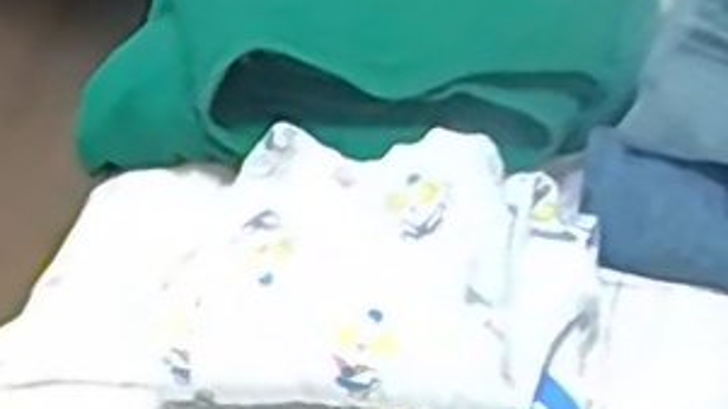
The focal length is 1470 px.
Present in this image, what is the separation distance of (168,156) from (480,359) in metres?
0.235

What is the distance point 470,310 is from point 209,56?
8.69 inches

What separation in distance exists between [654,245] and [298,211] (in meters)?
0.161

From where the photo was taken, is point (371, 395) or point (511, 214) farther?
point (511, 214)

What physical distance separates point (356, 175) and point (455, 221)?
60 millimetres

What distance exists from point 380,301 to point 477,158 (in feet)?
0.311

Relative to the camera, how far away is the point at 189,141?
0.739m

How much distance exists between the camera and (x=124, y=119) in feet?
2.453

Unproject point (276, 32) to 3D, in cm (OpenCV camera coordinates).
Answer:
(-4.3, -8.5, 72.3)

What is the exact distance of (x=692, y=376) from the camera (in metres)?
0.638

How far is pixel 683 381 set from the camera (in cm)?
63.9

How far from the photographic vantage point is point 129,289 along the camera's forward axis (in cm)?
70.0

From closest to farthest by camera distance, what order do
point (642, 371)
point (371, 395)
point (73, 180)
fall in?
point (371, 395)
point (642, 371)
point (73, 180)

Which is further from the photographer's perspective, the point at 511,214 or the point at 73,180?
the point at 73,180

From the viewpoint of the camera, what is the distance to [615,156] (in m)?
0.694

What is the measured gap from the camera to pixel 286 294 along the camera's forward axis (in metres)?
0.617

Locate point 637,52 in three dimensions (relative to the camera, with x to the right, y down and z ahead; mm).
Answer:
(128, -72, 707)

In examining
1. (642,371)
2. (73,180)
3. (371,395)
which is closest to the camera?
(371,395)

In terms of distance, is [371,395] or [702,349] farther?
[702,349]

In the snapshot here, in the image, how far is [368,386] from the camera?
58.3cm

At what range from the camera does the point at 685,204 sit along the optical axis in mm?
685

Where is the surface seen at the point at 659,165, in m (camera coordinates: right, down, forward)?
(0.133, -0.018, 0.687)

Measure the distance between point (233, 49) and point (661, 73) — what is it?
20.6cm
